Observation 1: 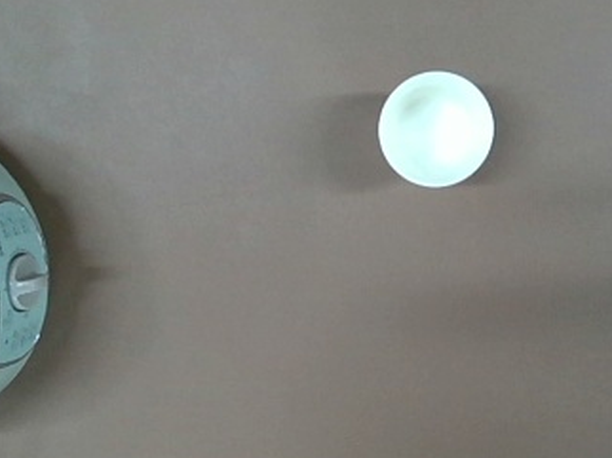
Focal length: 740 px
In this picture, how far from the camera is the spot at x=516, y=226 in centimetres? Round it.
58 cm
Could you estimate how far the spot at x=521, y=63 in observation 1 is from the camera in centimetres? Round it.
56 cm
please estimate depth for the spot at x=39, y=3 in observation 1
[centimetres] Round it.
58 cm
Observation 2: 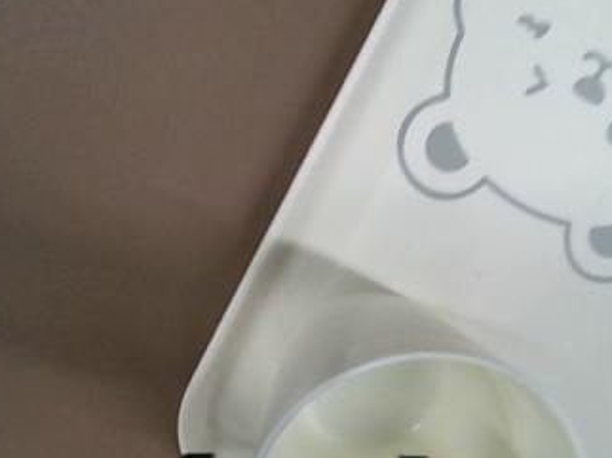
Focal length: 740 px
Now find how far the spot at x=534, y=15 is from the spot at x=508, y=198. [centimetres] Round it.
6 cm
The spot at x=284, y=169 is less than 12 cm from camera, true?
no
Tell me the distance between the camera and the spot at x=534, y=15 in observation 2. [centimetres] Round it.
22 cm
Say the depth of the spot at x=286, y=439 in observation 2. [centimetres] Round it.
22 cm
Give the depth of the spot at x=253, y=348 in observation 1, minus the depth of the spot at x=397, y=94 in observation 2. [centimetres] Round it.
39 cm
